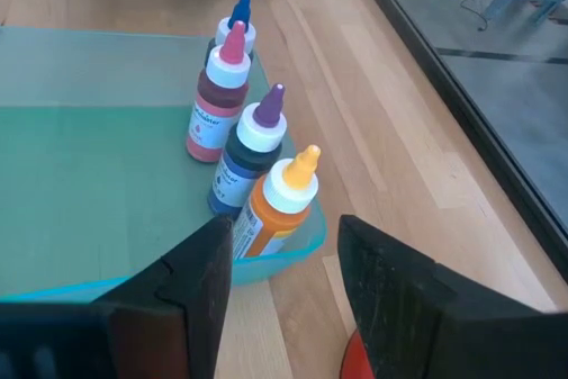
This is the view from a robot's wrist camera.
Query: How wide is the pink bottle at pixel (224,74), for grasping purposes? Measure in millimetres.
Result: Somewhere near 34mm.
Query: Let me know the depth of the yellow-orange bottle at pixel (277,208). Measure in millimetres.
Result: 198mm.
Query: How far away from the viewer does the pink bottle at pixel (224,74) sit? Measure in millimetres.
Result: Looks like 234mm.
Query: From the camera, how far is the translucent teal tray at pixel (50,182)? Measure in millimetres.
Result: Estimated at 257mm.
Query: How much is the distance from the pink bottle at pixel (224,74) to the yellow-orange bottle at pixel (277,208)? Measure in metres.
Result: I get 0.095m.
